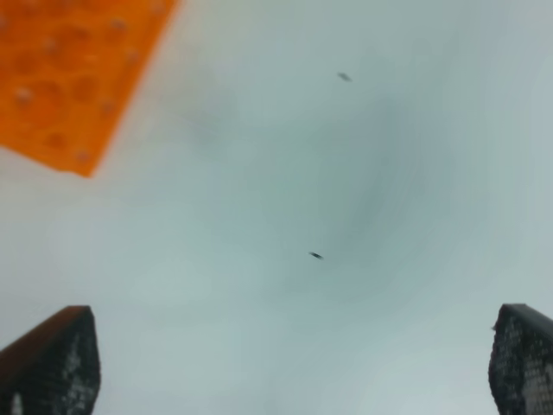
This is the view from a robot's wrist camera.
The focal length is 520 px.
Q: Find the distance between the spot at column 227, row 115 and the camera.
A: 14.2 in
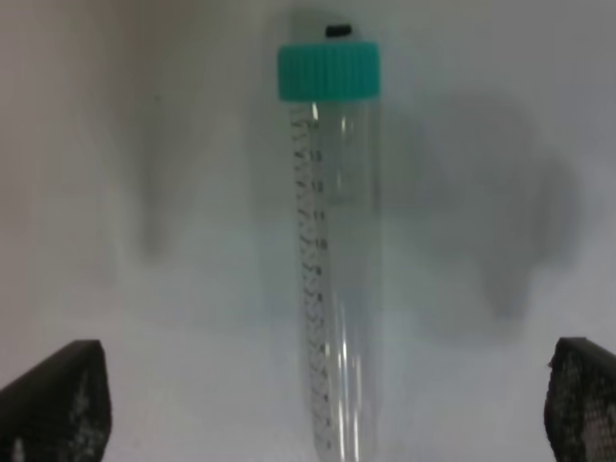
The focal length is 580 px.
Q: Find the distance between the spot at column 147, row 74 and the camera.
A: 5.5 in
